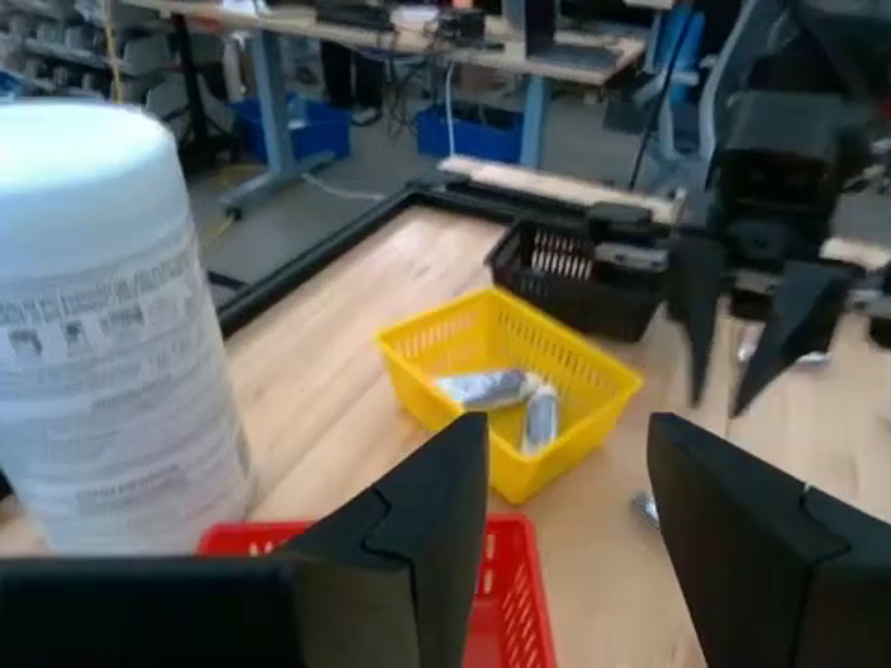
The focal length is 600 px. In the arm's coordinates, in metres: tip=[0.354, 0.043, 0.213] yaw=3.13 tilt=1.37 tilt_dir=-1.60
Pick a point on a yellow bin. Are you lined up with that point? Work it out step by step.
Yellow bin: pixel (485, 333)
Going straight down, the gripper lands: below the image
Error right in the image ≈ -0.019 m
Error up in the image ≈ 0.324 m
Image right, in the arm's axes = (cos(yaw), sin(yaw)) = (cos(3.13), sin(3.13)) = (-1.000, 0.012)
Image up, in the arm's axes = (-sin(yaw), cos(yaw)) = (-0.012, -1.000)
Move = error right * image right + error up * image up = -0.019 * (-1.000, 0.012) + 0.324 * (-0.012, -1.000) = (0.015, -0.324) m
New position = tip + move = (0.354, 0.043) + (0.015, -0.324) = (0.369, -0.281) m
Length of the move = sqrt(0.015^2 + (-0.324)^2) = 0.324 m
Lined up (within 0.02 m)? 0.324 >= 0.02, so no
